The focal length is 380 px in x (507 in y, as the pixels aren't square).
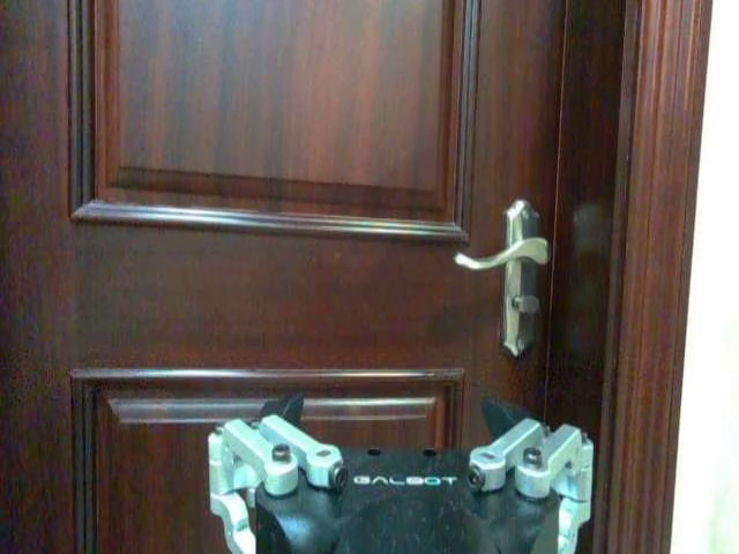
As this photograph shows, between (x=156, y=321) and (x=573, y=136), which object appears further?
(x=573, y=136)

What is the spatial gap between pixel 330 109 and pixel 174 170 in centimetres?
18.5

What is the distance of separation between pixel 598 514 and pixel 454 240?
0.927ft

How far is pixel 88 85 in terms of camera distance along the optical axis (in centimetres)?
40.6

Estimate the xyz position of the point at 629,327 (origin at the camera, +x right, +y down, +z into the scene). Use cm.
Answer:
(27.0, 3.6, 39.8)

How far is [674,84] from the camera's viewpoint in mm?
384

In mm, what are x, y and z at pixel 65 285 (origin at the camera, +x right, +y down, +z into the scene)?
(-341, 3, 413)

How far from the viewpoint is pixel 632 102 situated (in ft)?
1.30

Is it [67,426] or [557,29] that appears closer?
[67,426]

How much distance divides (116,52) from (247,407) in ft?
1.08

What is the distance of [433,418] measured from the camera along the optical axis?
0.49 meters

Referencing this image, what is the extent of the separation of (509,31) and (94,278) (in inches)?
21.19

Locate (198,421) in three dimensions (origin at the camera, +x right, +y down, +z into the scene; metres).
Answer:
(-0.208, 0.124, 0.443)

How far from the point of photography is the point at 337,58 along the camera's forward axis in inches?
17.51

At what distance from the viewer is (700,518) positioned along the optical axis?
443 millimetres

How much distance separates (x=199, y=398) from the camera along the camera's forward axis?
44.1 centimetres

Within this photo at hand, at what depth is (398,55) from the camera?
0.46 m

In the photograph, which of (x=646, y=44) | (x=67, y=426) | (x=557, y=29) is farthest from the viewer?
(x=557, y=29)

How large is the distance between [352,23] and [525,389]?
0.41 m

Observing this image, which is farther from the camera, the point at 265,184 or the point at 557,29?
the point at 557,29

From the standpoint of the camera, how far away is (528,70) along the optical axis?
47.9cm

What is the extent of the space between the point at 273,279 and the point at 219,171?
0.11m

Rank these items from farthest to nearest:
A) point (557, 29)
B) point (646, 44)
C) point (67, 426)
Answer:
point (557, 29) > point (67, 426) > point (646, 44)
